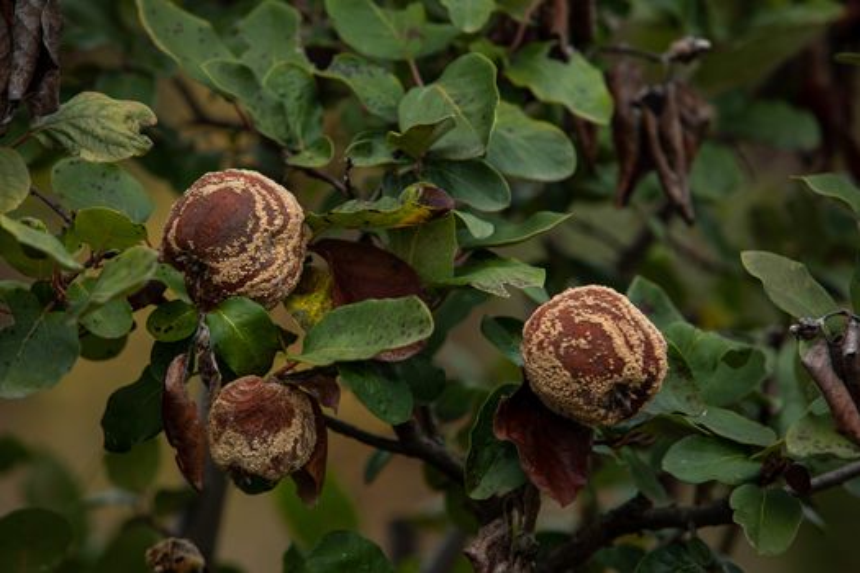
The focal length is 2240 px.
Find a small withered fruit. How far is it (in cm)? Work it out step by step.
Pixel: (593, 356)
Edge pixels: (528, 320), (657, 390)
Size in the image = √((657 − 528)² + (390 − 320)²) = 147 px
True size ≈ 6.0 cm
Distance from the camera = focal length × true size ÷ size in the image = 2240 × 6.0 ÷ 147 = 91.4 cm
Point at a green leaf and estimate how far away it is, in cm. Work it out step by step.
Pixel: (366, 329)
Edge pixels: (290, 357), (430, 313)
Size in the image = √((430 − 290)² + (357 − 313)²) = 147 px
True size ≈ 6.0 cm
Distance from the camera = focal length × true size ÷ size in the image = 2240 × 6.0 ÷ 147 = 91.4 cm
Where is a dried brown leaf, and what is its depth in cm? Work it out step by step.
Pixel: (184, 423)
Edge pixels: (172, 360), (197, 490)
Size in the image = √((197 − 172)² + (490 − 360)²) = 132 px
True size ≈ 5.3 cm
Distance from the camera = focal length × true size ÷ size in the image = 2240 × 5.3 ÷ 132 = 89.9 cm
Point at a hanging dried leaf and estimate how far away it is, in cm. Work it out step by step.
Pixel: (628, 128)
Edge pixels: (624, 61), (626, 203)
Size in the image = √((626 − 624)² + (203 − 61)²) = 142 px
True size ≈ 7.4 cm
Distance from the camera = focal length × true size ÷ size in the image = 2240 × 7.4 ÷ 142 = 116.7 cm
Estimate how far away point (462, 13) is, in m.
1.049
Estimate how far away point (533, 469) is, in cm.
93.7
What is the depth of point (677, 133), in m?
1.157
